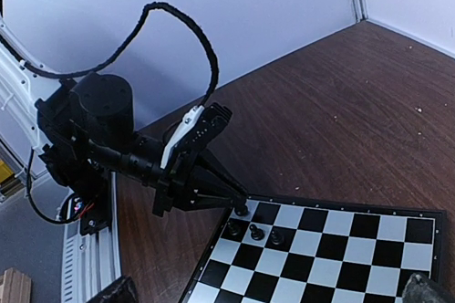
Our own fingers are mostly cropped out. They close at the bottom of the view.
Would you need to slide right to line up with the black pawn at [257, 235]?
No
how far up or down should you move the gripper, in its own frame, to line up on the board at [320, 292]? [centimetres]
You'd move 17.9cm down.
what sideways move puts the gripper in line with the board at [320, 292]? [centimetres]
5.3cm right, approximately.
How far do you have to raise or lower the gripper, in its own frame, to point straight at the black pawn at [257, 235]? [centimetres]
It's 16.9cm down in the gripper's frame.
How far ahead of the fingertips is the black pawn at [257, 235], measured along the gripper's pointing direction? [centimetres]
21.6cm ahead.
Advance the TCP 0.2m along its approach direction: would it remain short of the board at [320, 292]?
No
